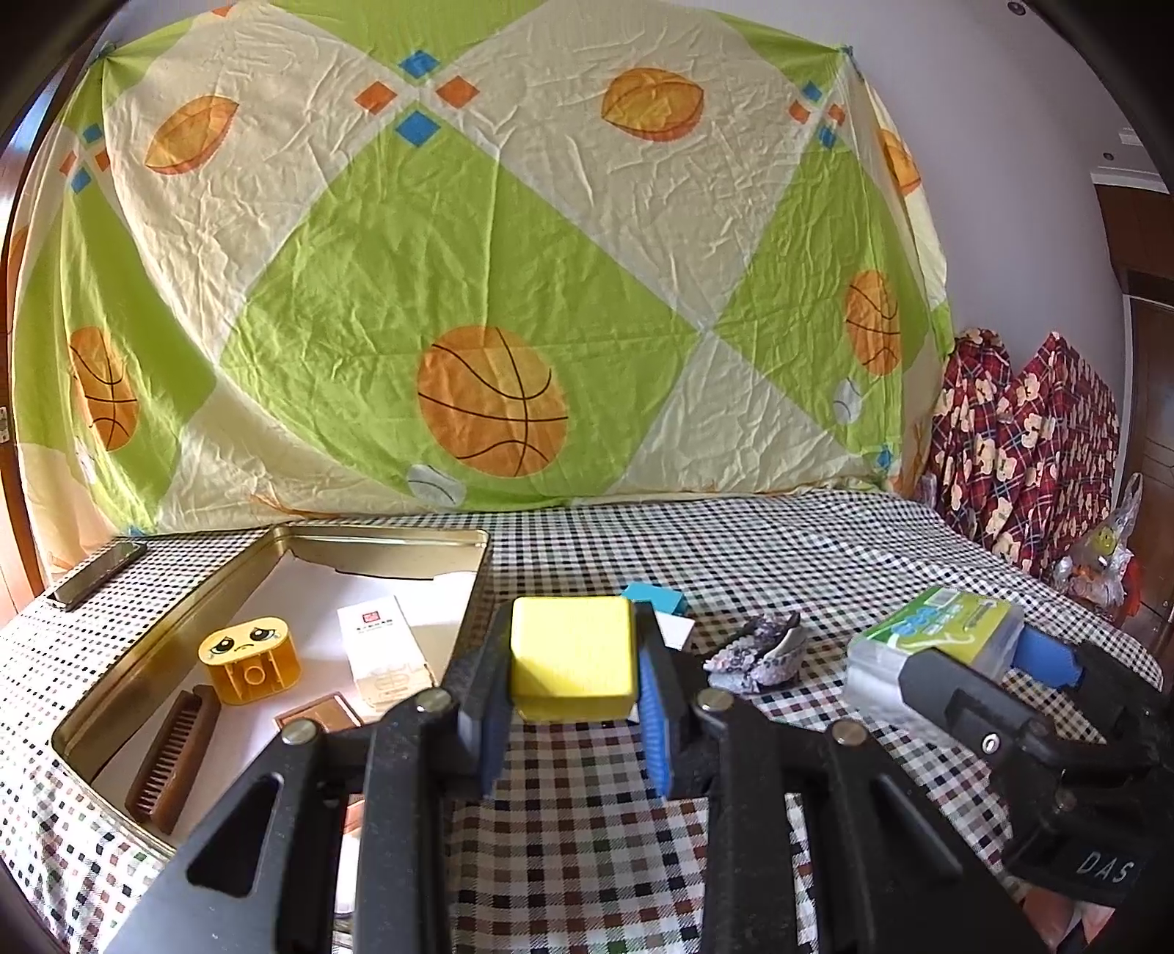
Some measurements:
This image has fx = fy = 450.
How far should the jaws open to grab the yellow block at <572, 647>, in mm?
roughly 27 millimeters
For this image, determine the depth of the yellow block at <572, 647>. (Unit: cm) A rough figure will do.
roughly 10 centimeters
